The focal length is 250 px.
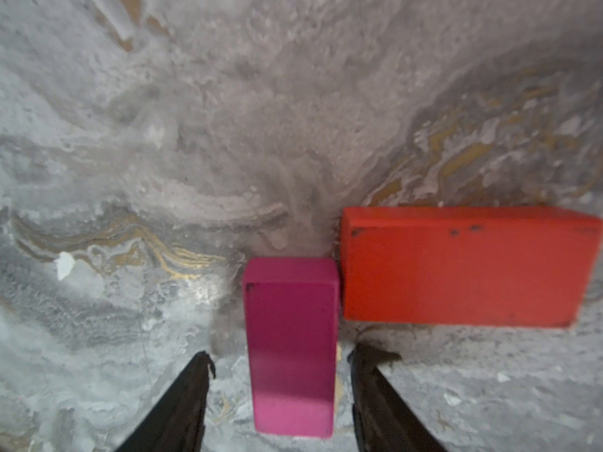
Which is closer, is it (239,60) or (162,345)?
(239,60)

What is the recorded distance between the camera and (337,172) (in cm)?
7.7

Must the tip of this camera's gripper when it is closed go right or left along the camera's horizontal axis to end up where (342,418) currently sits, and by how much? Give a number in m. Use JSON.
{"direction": "right", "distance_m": 0.024}

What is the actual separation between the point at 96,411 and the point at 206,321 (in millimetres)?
80

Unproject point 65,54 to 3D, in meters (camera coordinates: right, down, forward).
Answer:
(-0.068, -0.046, 0.067)

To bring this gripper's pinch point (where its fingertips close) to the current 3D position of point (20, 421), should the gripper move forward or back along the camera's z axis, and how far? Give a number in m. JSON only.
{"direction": "forward", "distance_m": 0.022}

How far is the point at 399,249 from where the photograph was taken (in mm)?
68

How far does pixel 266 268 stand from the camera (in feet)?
0.254

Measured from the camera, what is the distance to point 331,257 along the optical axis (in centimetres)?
8.5

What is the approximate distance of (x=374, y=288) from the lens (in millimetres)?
71

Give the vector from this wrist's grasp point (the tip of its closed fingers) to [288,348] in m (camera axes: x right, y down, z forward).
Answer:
(0.003, -0.014, -0.017)

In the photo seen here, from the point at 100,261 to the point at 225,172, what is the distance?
0.192ft

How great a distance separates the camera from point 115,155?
76 millimetres

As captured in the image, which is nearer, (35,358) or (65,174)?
(65,174)

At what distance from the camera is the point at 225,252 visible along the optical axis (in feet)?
0.281

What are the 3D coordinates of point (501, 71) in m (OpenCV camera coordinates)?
(0.050, -0.037, 0.068)

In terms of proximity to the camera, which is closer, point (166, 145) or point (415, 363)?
point (166, 145)

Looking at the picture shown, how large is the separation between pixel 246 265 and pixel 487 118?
0.078m

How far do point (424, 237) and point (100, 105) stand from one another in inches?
3.89

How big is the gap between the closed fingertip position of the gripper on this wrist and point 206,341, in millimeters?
32

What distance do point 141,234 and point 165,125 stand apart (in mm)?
36

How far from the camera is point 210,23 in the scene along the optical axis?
0.065 m

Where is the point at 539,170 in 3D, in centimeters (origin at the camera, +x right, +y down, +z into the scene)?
(6.6, -1.5, 7.6)

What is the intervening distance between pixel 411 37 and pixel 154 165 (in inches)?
3.15

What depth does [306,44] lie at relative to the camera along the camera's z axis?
0.066m
